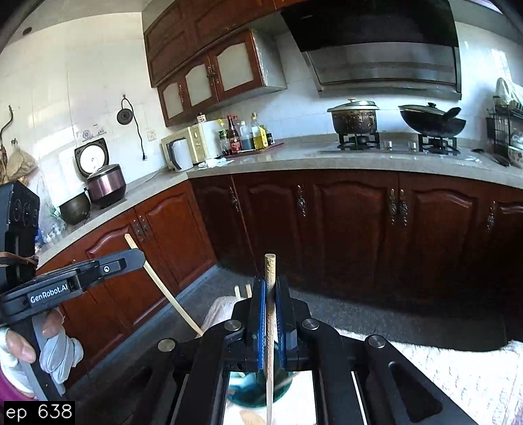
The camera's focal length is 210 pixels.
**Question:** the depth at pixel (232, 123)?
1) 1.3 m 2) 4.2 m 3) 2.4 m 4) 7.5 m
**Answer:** 1

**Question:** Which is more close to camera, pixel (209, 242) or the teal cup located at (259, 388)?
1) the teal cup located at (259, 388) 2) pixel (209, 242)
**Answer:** 1

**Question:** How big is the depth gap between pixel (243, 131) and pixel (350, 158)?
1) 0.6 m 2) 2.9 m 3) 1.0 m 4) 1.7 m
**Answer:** 1

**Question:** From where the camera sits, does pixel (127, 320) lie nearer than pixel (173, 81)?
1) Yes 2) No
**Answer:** 1

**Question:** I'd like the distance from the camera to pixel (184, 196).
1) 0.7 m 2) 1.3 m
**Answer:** 2

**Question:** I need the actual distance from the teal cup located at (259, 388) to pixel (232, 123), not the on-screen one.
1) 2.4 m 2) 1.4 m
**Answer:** 2

